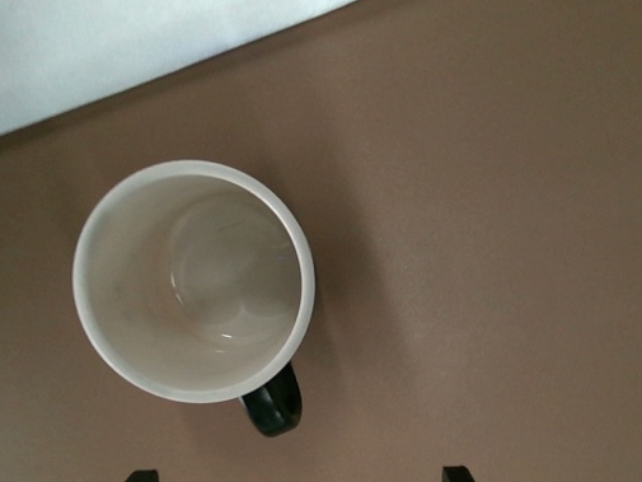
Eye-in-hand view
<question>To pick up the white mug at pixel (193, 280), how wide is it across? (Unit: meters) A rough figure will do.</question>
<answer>0.10m</answer>
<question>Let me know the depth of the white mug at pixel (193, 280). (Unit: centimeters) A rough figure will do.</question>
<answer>28cm</answer>
